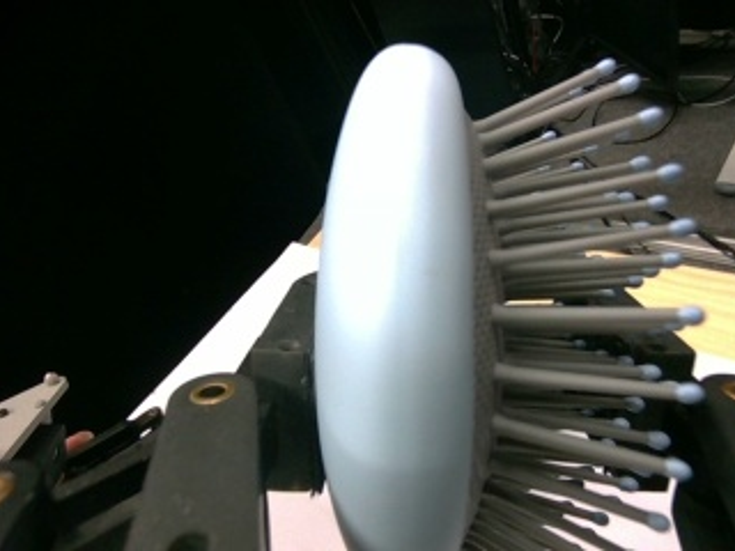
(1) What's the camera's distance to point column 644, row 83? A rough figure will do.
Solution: 1.6 m
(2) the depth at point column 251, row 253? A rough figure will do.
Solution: 1.5 m
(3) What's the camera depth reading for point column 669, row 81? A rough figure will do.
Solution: 1.4 m
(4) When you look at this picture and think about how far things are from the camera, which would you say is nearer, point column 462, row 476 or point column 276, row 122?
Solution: Point column 462, row 476
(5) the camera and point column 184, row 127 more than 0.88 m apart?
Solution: Yes
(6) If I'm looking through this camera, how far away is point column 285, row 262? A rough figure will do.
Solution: 0.6 m
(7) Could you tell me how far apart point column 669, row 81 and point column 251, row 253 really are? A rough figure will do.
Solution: 1.3 m
